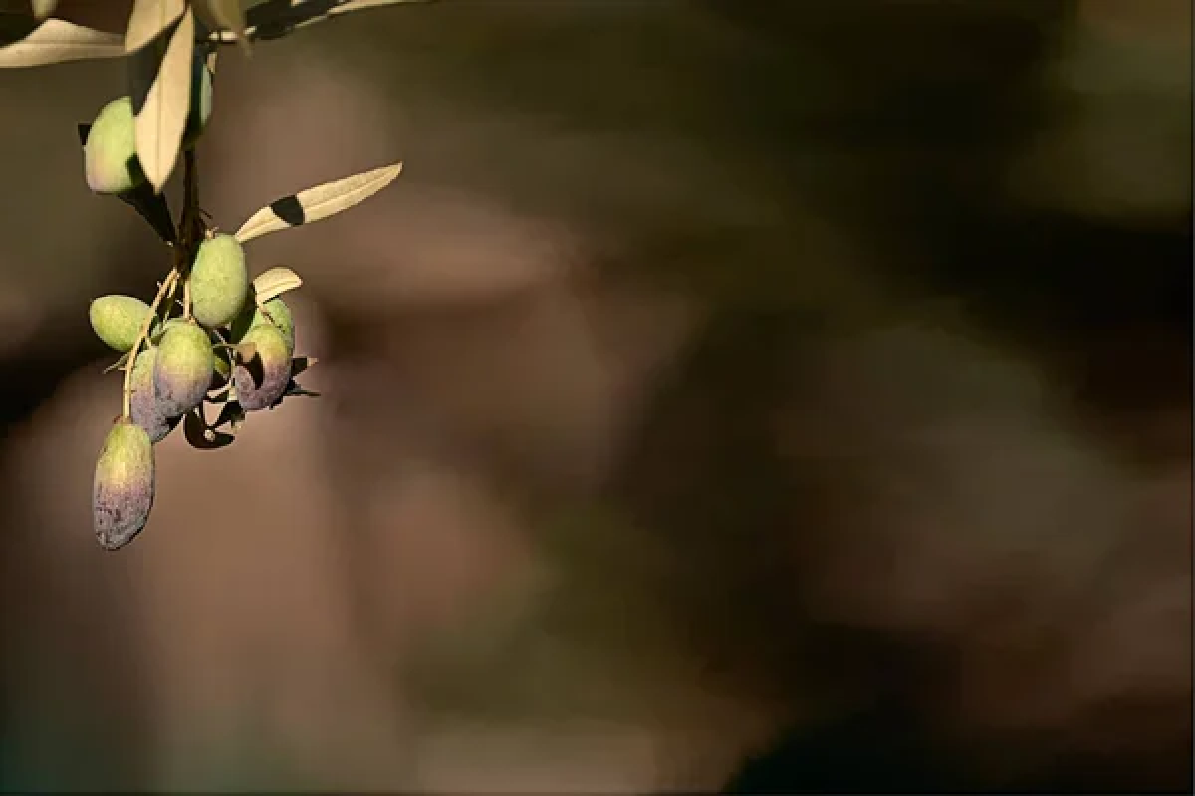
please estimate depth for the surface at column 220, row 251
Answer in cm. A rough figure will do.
It's 33 cm away.
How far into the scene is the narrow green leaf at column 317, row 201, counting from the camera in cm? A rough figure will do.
Approximately 35 cm.
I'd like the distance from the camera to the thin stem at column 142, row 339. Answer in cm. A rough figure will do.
34 cm or so.
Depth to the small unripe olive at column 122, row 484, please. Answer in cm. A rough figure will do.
Roughly 33 cm.
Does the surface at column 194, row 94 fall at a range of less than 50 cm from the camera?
Yes
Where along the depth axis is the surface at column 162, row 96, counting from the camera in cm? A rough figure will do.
Around 30 cm.
